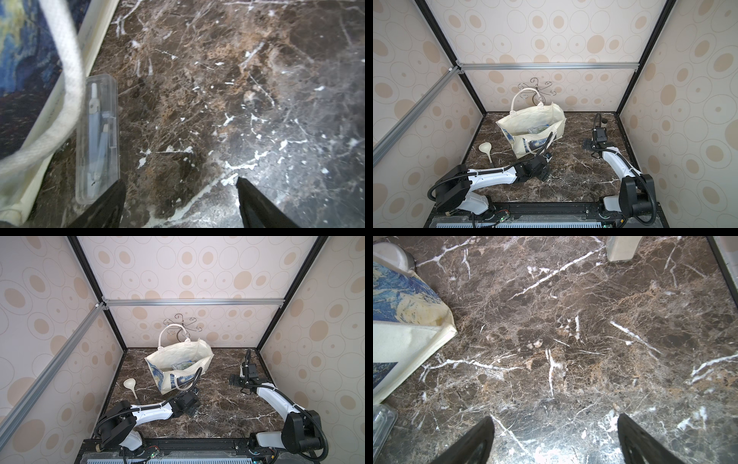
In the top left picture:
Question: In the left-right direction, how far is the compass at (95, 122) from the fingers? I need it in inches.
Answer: Left by 4.1 in

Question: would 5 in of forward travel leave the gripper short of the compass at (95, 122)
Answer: No

